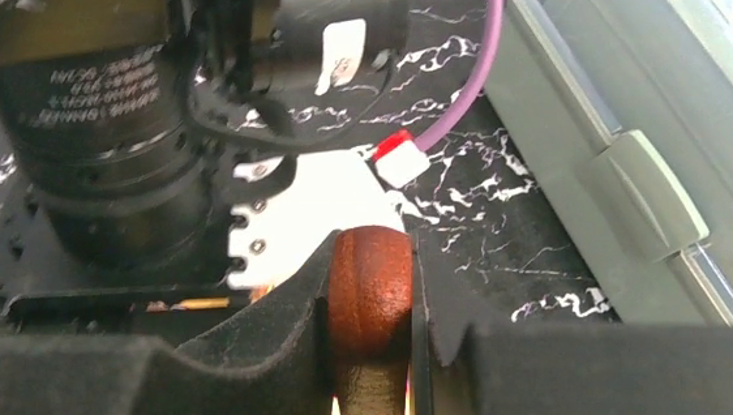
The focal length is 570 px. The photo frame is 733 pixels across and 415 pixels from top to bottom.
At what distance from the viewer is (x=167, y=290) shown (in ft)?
0.683

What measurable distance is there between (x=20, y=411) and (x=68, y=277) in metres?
0.193

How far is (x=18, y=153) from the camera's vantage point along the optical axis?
17.3 centimetres

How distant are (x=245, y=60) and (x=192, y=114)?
0.088 feet

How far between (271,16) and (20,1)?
0.063 metres

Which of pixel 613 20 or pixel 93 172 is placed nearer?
pixel 93 172

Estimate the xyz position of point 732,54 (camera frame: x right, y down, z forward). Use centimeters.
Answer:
(24.3, -10.1, 35.0)

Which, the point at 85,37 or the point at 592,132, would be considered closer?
the point at 85,37

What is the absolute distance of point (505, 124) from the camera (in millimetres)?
526

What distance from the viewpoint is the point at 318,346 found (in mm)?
80

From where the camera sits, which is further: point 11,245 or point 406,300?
point 11,245

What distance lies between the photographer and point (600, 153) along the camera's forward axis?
42.2 cm

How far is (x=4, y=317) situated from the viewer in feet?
0.669

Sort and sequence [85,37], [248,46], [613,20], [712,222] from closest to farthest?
[85,37] < [248,46] < [712,222] < [613,20]

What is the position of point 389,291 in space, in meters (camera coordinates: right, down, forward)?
(0.004, 0.014, 0.097)

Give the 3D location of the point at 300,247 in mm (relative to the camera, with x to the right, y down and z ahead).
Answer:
(-25, 15, 221)

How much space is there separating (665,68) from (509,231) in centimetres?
18.1

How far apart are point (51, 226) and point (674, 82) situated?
38.6 cm

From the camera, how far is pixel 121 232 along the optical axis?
193mm

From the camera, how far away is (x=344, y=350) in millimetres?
99

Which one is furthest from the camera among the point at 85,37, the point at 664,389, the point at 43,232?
the point at 43,232

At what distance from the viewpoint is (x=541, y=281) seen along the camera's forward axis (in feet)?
1.552

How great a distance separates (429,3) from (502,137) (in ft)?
0.560
